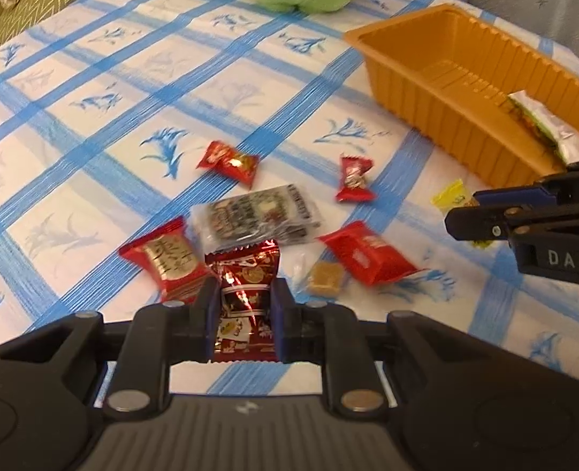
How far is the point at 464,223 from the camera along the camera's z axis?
0.207 metres

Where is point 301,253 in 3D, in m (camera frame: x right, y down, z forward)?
(0.008, 0.012, 0.280)

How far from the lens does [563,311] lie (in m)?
0.257

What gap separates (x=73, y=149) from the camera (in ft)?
1.069

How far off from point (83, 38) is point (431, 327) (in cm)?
56.2

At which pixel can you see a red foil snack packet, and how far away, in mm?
(244, 305), 153 mm

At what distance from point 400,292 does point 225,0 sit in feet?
1.640

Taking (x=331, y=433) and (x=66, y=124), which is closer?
(x=331, y=433)

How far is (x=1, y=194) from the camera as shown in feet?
0.949

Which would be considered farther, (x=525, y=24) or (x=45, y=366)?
(x=525, y=24)

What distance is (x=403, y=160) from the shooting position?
1.123 feet

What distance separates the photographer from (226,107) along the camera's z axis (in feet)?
1.219

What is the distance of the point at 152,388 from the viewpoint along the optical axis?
2.57 inches

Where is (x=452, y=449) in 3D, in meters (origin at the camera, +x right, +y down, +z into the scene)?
(0.026, 0.033, 0.051)

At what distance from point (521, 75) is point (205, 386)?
45.6 cm

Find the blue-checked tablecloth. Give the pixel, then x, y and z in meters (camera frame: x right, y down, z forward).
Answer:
(70, 118), at (-0.224, -0.117, 0.353)

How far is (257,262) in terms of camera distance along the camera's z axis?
16.5cm

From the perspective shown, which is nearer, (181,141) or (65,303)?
(65,303)

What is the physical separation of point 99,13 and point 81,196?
0.390 meters
